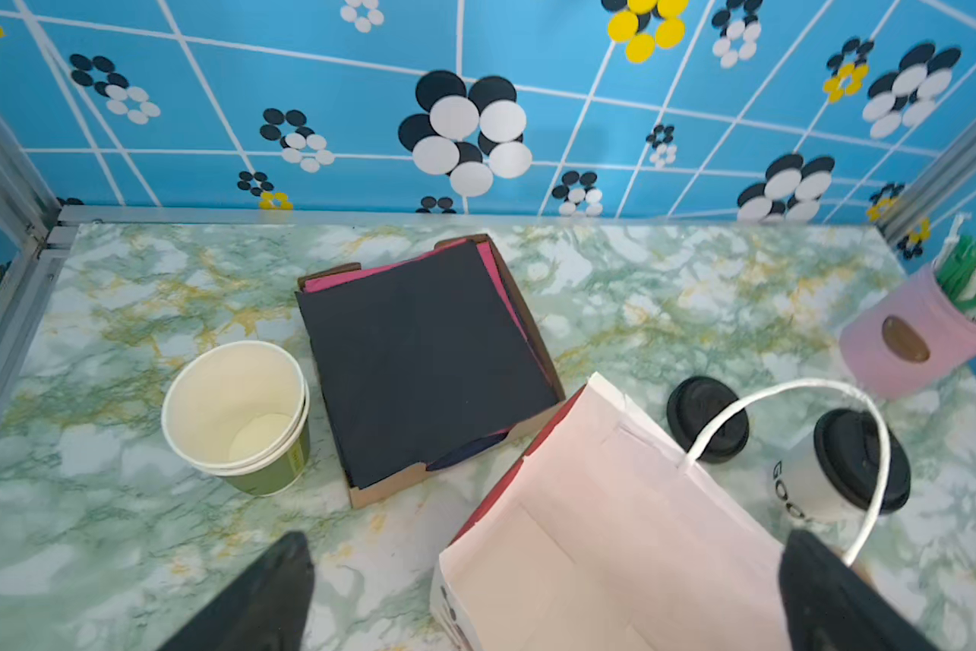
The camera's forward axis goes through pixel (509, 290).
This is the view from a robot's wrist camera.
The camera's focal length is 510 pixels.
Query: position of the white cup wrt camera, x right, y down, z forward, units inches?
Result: (10.2, 7.7, 20.0)
